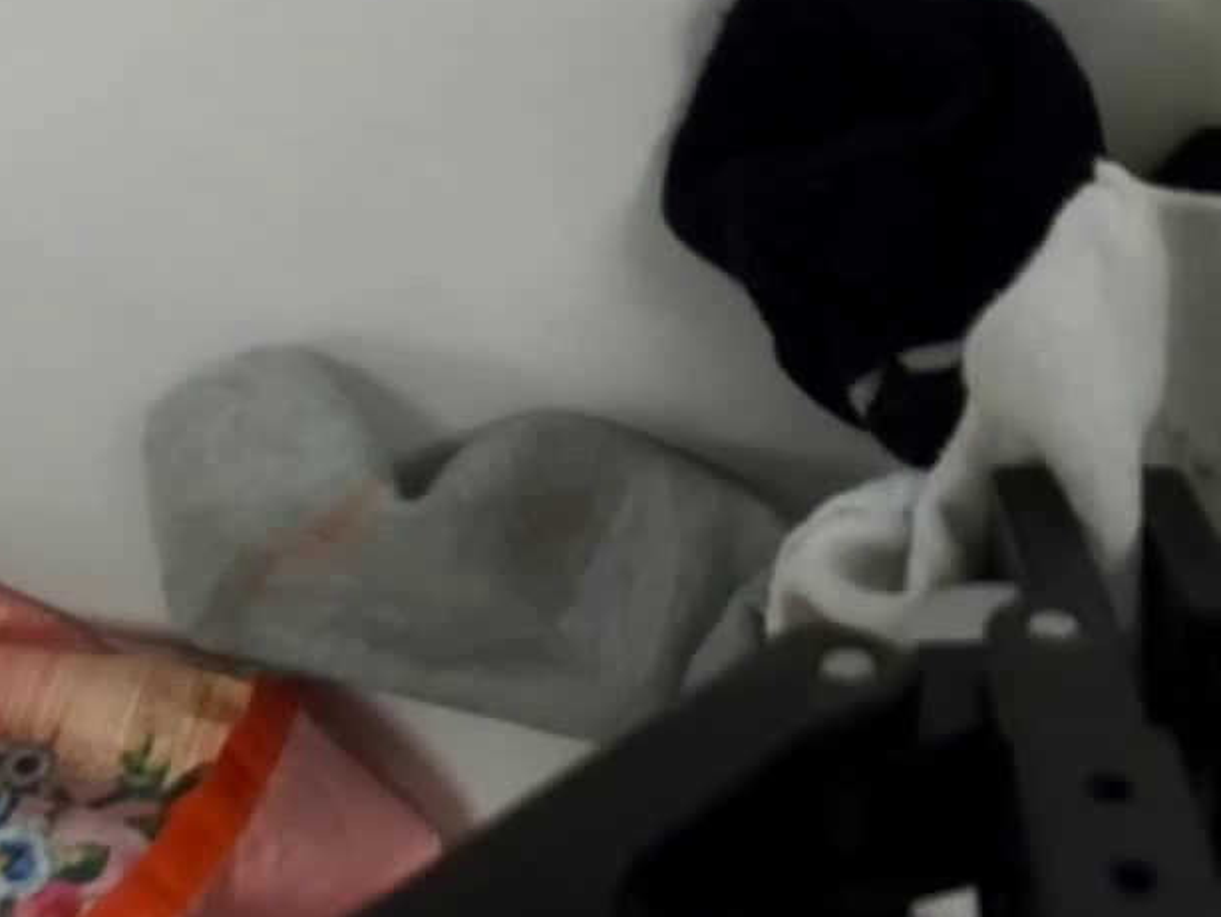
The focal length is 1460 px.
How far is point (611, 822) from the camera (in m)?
0.100
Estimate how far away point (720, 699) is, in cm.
11.5
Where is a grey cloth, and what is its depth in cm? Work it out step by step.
Location: (512, 571)
Endpoints: (415, 697), (478, 430)
Size in the image = √((478 − 415)² + (697 − 430)²) = 274 px
Physical size ≈ 4.6 cm
Depth = focal length × physical size / size in the image = 1460 × 4.6 / 274 = 24.5 cm
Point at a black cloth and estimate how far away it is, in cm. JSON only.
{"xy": [881, 154], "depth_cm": 21.8}
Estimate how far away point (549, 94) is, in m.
0.237
